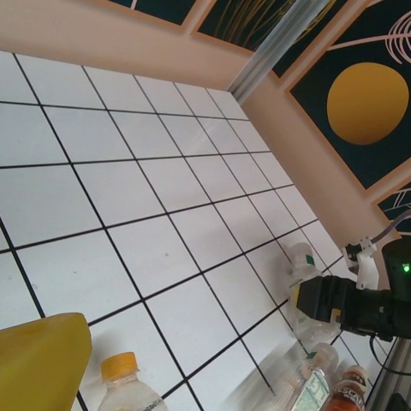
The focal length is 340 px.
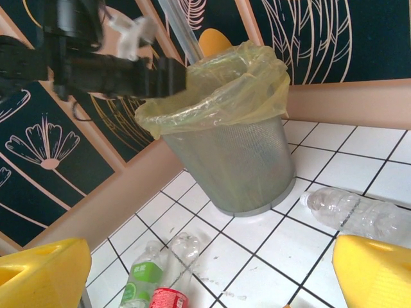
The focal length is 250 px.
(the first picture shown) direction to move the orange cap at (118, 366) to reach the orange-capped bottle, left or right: right
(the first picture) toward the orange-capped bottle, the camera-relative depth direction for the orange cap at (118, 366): farther
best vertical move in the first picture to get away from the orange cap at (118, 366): up
